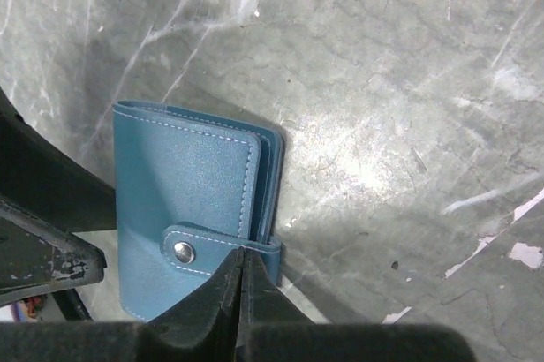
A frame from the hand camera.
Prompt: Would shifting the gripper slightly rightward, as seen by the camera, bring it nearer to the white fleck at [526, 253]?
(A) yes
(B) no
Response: A

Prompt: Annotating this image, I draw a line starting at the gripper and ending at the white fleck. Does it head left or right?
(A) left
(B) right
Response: B

